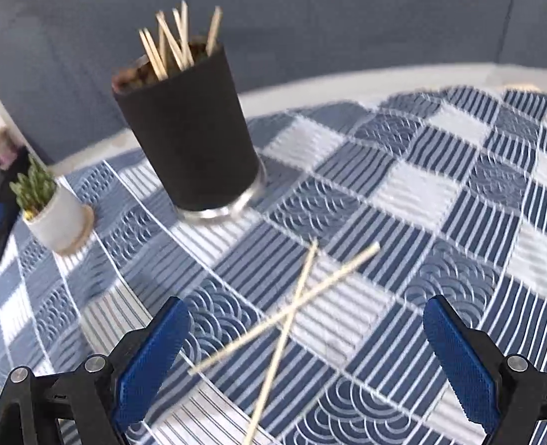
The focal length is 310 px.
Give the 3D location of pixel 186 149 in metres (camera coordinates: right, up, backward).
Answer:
(-0.076, 0.062, -0.252)

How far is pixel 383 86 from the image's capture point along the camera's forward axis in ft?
1.43

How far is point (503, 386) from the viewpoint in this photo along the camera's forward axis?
0.184 ft

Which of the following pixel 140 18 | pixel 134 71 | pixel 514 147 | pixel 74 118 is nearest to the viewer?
pixel 134 71

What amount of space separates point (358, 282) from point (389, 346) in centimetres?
6.1

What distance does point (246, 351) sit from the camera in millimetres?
232

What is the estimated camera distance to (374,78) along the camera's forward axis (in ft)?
1.45

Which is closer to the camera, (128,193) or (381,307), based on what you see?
(381,307)

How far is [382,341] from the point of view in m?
0.21

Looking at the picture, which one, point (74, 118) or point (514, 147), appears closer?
point (514, 147)

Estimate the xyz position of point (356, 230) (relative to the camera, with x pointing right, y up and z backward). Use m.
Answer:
(0.077, -0.008, -0.278)

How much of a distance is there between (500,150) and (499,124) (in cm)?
5.9

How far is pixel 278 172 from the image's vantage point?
34.5 cm

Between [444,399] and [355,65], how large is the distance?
1.503 ft

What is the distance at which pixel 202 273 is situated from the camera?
0.29 metres

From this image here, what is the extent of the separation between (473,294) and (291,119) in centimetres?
31.1

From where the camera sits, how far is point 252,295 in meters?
0.26
